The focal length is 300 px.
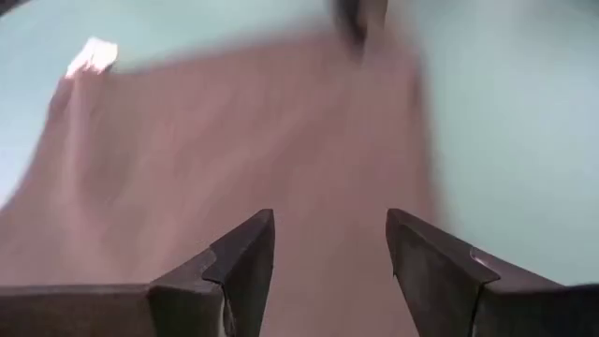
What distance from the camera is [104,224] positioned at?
253 mm

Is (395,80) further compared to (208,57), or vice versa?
(208,57)

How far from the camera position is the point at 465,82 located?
0.200m

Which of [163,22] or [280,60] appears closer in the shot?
[280,60]

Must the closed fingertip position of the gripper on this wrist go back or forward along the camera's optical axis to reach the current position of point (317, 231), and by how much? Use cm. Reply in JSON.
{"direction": "forward", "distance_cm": 8.1}

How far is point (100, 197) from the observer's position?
0.266 meters

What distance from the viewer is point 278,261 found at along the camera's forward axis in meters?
0.191

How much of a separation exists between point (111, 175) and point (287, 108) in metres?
0.173

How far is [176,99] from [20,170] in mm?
200

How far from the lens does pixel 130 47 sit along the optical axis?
34.9 centimetres

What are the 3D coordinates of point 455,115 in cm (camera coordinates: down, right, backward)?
(-3.6, 9.9, -19.5)

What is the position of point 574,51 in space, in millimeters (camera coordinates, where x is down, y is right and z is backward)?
(-74, 167, -184)

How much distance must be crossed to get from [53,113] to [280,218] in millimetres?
321

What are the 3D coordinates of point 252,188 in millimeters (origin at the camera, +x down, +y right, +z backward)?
(12, -36, -219)

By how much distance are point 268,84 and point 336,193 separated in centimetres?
11.6

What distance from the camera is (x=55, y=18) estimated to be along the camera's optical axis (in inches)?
17.52

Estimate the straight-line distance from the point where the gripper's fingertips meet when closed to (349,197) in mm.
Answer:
86

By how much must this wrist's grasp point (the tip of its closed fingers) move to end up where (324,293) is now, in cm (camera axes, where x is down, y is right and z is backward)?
(5.1, 0.3, -6.5)

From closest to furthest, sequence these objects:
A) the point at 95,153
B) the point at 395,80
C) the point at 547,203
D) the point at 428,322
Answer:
the point at 428,322 → the point at 547,203 → the point at 395,80 → the point at 95,153

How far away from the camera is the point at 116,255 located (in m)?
0.236

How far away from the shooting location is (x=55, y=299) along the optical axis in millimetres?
36

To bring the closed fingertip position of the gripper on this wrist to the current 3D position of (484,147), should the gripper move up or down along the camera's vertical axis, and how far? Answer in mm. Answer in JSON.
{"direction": "up", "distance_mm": 34}

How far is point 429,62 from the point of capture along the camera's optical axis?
21.6 cm

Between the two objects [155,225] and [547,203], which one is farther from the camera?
[155,225]

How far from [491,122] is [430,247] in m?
0.147

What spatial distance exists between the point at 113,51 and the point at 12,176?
0.174 metres

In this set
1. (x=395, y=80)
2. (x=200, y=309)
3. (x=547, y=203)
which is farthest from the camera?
(x=395, y=80)
